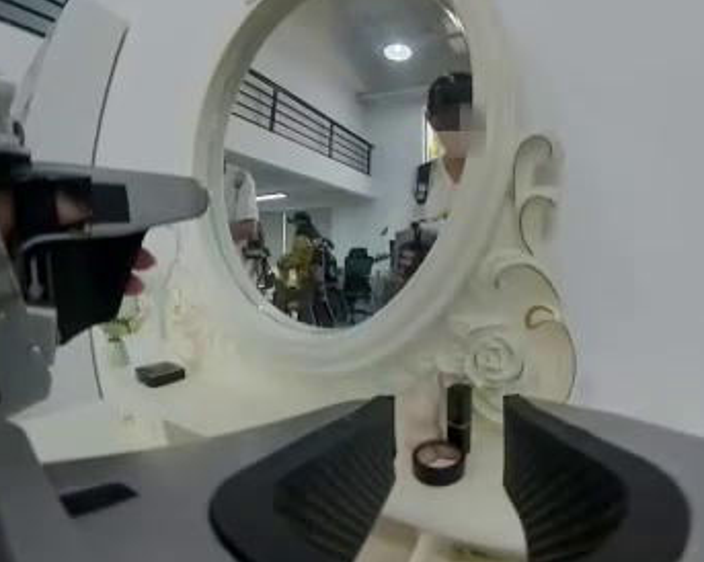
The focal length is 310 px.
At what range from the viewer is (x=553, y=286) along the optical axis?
0.256 meters

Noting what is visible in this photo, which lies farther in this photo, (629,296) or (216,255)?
(216,255)

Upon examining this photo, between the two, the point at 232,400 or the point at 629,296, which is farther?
the point at 232,400

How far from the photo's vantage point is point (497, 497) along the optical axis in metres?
0.211

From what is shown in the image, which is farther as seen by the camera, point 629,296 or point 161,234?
point 161,234

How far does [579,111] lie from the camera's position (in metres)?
0.235

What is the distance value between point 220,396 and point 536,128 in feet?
1.789

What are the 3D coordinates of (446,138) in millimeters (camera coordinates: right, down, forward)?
(105, -168, 324)

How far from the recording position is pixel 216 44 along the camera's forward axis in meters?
0.478

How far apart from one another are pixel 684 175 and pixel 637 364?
21.9 cm

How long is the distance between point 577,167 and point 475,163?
0.362ft

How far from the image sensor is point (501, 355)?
10.73 inches

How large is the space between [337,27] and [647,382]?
0.655m

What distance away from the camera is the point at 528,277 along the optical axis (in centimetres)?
26.6

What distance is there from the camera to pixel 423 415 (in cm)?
29.7

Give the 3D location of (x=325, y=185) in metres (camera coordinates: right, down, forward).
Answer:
(-0.041, -0.133, 0.431)

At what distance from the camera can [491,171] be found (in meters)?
0.269

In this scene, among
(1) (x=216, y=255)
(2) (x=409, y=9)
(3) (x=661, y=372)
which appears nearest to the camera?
(3) (x=661, y=372)

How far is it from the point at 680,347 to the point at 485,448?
247 mm

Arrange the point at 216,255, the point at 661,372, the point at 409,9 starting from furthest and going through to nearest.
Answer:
1. the point at 216,255
2. the point at 409,9
3. the point at 661,372

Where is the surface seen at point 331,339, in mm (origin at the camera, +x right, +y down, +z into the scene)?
(-26, 71, 383)

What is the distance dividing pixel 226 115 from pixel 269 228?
0.249 m

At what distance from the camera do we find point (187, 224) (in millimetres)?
520
